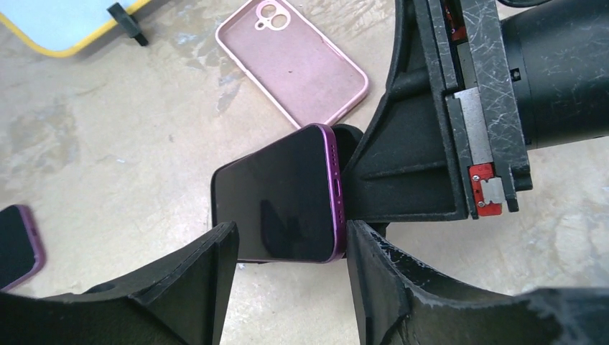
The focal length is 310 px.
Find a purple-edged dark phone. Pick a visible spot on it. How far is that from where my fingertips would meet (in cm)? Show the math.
Where the fingertips would meet: at (292, 227), depth: about 14.8 cm
Purple-edged dark phone: at (21, 253), depth: about 27.5 cm
Ahead = object depth - fingertip depth = 27.5 - 14.8 = 12.7 cm
Right of the fingertips: about -25.1 cm
Down from the fingertips: about 4.5 cm
Total distance = sqrt(ahead^2 + right^2 + down^2) = sqrt(12.7^2 + (-25.1)^2 + 4.5^2) = 28.5 cm
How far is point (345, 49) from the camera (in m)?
0.28
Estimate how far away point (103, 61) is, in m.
0.32
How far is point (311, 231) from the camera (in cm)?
16.1
